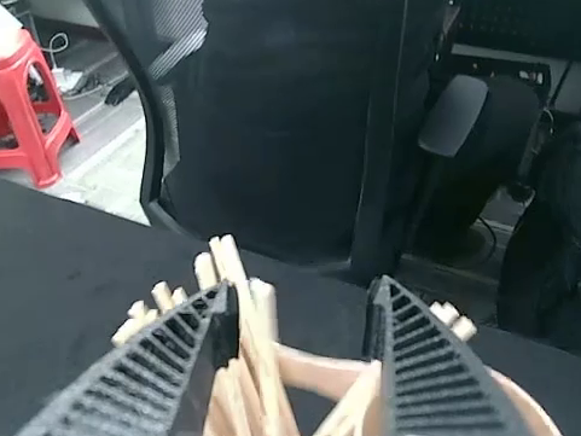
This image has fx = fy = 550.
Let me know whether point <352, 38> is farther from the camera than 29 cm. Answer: Yep.
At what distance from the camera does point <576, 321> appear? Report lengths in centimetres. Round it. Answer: Approximately 96 cm.
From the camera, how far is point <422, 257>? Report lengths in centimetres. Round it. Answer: Approximately 127 cm.
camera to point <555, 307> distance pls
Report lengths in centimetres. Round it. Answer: Approximately 100 cm.
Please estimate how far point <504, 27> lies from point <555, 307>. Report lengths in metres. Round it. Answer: Approximately 0.64 m.
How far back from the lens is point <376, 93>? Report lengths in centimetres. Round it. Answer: Approximately 61 cm.
